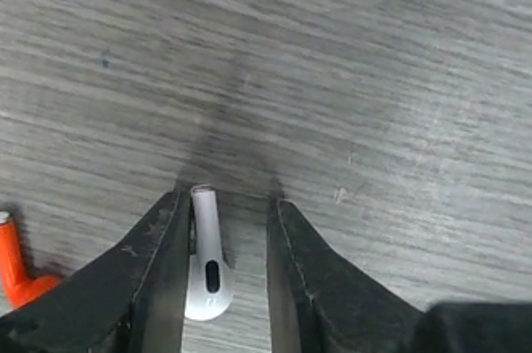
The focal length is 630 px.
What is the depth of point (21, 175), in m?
0.146
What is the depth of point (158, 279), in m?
0.093
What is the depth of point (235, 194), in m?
0.147
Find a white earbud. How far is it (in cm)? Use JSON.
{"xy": [209, 284], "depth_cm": 14.5}
